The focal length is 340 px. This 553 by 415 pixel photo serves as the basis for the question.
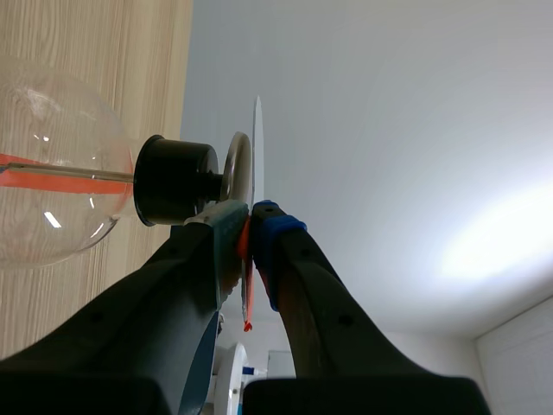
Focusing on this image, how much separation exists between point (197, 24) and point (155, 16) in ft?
1.692

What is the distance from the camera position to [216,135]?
113.7 cm

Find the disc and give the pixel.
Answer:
(257, 147)

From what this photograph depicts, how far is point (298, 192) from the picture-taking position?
135.6cm

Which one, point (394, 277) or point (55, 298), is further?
point (394, 277)

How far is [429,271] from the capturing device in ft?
5.882

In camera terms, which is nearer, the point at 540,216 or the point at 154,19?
the point at 154,19

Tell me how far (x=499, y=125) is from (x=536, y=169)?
0.274 metres

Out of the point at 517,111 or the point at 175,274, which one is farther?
the point at 517,111

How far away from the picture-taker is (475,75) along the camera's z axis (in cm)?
93.6

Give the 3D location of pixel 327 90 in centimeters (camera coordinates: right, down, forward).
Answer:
(13.4, -33.7, 98.9)

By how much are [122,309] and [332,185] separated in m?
1.267

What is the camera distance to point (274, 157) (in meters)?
1.211

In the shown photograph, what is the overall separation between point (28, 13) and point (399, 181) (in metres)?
1.217

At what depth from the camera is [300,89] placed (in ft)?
3.245

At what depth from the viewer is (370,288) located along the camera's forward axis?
2.018 metres

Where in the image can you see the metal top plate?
(238, 169)

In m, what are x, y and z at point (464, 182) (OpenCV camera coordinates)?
(0.681, -0.085, 1.254)

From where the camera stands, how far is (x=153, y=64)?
41.1cm
